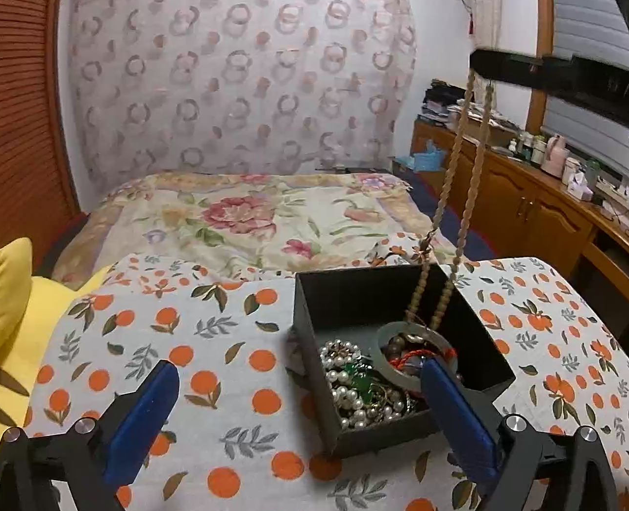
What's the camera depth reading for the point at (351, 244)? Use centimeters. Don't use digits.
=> Ninety centimetres
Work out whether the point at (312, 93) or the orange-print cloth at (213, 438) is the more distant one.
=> The point at (312, 93)
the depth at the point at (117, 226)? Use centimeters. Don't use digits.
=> Eighty-one centimetres
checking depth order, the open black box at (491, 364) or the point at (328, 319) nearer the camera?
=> The open black box at (491, 364)
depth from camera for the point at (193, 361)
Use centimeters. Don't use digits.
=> Twenty-one centimetres
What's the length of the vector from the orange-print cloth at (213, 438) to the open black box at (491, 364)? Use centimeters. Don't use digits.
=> Twenty centimetres
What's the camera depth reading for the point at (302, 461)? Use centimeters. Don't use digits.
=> Sixteen centimetres
